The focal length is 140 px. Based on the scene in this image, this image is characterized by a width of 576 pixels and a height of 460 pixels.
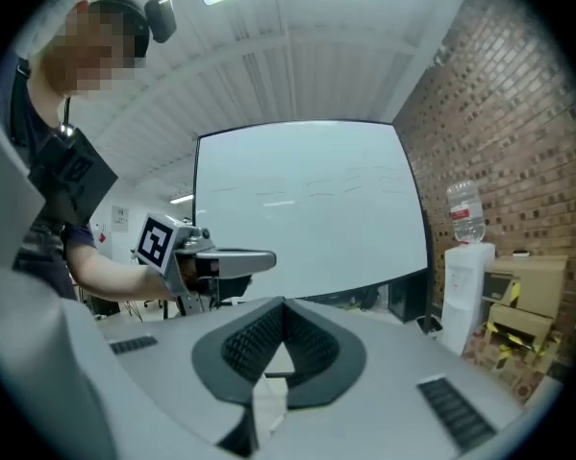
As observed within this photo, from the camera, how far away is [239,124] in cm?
186.1

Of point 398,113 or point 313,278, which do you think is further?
point 398,113

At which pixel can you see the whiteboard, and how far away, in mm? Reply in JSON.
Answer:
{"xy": [309, 208], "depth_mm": 637}

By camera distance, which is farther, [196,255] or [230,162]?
[230,162]

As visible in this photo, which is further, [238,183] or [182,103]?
[182,103]

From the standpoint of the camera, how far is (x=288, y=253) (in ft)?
2.041

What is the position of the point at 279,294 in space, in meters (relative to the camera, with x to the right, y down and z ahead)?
(-0.036, 0.281, 0.606)

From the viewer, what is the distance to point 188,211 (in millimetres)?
4386

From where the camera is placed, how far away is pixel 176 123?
1.506 metres

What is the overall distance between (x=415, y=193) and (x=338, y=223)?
0.517 m

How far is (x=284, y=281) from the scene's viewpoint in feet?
2.007

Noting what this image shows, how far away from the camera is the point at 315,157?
65.6 centimetres

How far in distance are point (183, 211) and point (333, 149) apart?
5262 mm

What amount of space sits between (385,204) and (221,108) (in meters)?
2.236

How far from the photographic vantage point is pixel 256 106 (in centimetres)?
156.7

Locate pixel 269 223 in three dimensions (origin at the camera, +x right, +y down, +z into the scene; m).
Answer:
(-0.080, -0.029, 0.632)

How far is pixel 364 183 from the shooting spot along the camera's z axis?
2.120 feet

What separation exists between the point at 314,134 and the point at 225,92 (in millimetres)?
1609
